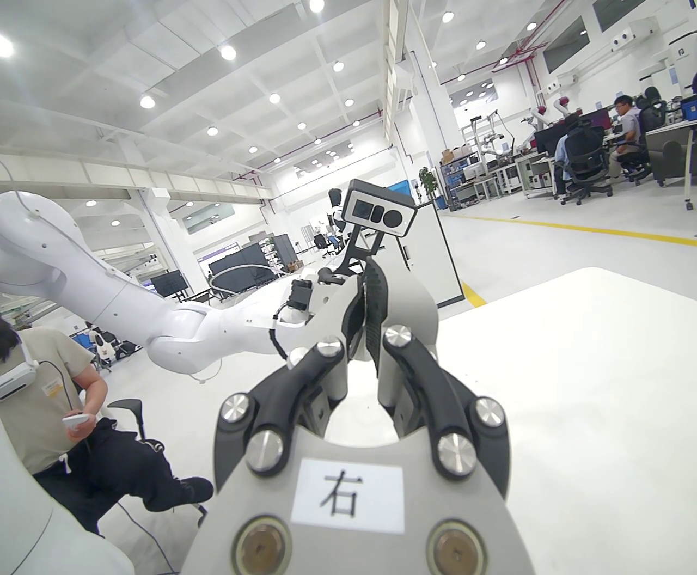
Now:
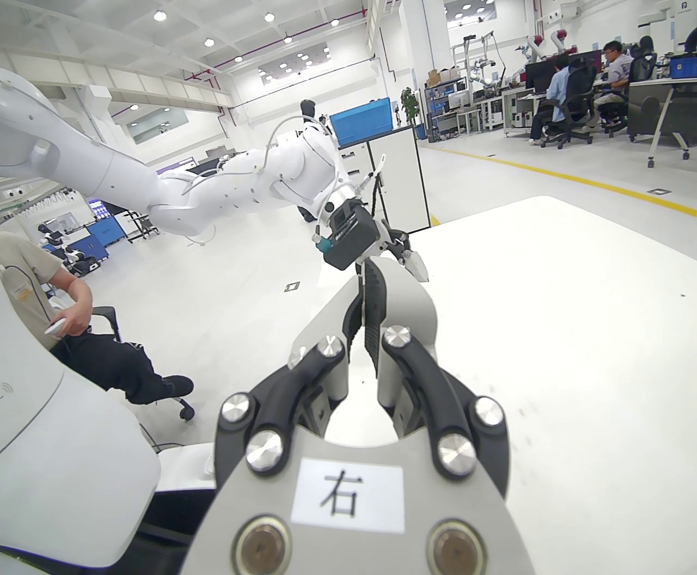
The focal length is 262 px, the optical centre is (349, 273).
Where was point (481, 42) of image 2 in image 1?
[487, 120]
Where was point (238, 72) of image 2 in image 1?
[277, 170]
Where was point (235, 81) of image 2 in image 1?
[274, 178]
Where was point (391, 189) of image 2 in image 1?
[418, 262]
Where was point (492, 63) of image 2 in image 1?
[500, 136]
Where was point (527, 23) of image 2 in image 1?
[528, 97]
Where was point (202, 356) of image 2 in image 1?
hidden
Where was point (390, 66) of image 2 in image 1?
[407, 151]
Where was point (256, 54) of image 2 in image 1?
[292, 155]
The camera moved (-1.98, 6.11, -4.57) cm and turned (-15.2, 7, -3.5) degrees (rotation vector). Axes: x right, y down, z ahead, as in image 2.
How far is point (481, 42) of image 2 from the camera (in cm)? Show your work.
Same point in image 1: (487, 120)
Lens distortion: too large to triangulate
Depth by eye ≈ 506.5 cm
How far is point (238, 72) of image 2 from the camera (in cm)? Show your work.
Same point in image 1: (277, 170)
Lens distortion: too large to triangulate
Depth by eye ≈ 565.5 cm
